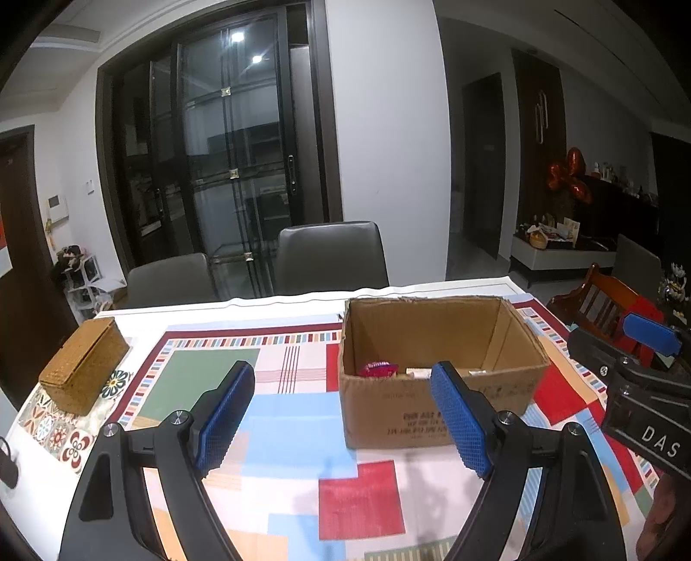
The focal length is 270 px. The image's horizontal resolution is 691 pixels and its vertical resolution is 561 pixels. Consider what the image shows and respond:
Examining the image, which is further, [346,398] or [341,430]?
[341,430]

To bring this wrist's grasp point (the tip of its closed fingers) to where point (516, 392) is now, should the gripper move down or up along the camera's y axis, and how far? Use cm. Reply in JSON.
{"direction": "down", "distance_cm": 7.2}

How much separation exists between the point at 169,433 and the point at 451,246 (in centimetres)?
330.3

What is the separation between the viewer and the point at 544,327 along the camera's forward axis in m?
0.475

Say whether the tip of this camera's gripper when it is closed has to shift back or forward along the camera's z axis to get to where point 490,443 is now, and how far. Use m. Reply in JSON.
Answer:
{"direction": "back", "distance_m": 0.068}

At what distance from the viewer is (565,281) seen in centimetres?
198.8

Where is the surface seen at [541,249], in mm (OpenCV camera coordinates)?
(1698, -379, 1783)

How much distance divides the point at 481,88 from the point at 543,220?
166.0cm

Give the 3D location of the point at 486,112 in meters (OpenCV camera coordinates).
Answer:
(1.601, -2.009, 2.110)

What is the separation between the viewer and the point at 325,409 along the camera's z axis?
0.372m

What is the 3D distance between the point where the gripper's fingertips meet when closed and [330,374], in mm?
327

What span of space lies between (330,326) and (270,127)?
1.181 metres

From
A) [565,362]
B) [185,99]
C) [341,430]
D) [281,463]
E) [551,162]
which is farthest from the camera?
[551,162]

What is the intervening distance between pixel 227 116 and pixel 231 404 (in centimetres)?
155.6

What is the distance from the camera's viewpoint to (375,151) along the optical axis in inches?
45.85

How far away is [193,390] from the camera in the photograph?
40.9 centimetres

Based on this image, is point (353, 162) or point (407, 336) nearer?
point (407, 336)

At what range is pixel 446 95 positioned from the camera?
1.006 m

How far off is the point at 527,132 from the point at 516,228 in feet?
3.155

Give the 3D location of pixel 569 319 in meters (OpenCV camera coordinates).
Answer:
(0.779, 0.090, 0.659)

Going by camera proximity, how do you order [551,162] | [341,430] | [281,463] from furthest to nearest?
[551,162] → [341,430] → [281,463]

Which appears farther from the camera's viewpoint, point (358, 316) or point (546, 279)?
point (546, 279)

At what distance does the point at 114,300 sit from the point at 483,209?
3682mm

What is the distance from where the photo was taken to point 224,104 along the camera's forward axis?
1078 millimetres

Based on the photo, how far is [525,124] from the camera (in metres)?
1.594

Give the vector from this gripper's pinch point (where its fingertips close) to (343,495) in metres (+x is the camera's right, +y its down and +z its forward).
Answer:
(0.002, 0.206, 0.119)

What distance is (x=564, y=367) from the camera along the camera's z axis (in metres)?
0.363
